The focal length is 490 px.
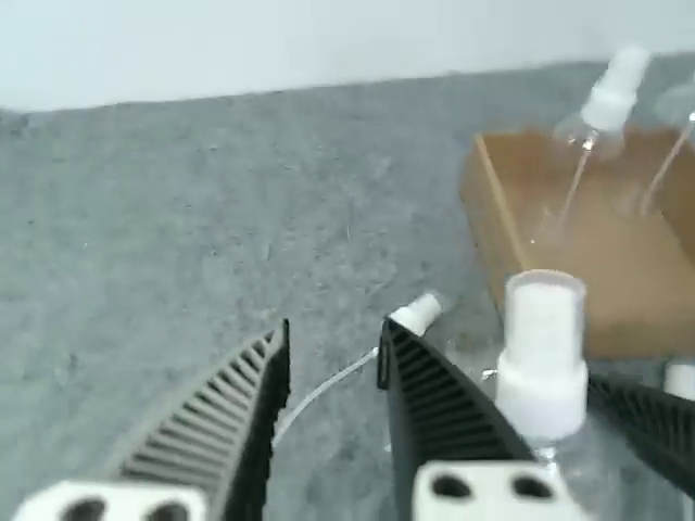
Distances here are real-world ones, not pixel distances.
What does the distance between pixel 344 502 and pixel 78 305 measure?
19.2 centimetres

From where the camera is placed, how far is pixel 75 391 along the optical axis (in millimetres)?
269

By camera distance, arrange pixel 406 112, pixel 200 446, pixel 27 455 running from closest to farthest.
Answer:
pixel 200 446 < pixel 27 455 < pixel 406 112

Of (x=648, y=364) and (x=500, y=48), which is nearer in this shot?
(x=648, y=364)

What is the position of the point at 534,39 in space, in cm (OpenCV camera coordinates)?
(16.2, -19.3, 42.2)

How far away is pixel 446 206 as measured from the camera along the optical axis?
0.32 m

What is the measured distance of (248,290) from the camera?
0.975 feet

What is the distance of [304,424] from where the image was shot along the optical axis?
0.847ft

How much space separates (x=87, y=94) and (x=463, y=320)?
0.35 meters

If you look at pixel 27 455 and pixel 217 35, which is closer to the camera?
pixel 27 455

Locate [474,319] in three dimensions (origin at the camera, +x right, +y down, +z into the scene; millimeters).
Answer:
(74, 32, 284)

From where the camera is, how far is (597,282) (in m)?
0.30

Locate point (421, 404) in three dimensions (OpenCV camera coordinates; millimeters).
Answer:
(14, 27, 93)

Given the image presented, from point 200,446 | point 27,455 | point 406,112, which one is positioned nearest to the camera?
point 200,446

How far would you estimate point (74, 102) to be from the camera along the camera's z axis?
1.346 feet

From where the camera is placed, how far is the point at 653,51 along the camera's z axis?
431 millimetres

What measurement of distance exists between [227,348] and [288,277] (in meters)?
0.06

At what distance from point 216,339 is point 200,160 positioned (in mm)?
139

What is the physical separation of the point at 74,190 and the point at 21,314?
93mm

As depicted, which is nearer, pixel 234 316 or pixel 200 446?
pixel 200 446

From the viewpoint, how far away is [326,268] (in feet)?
0.99

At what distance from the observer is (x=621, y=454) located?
252 millimetres

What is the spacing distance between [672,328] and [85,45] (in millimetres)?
441
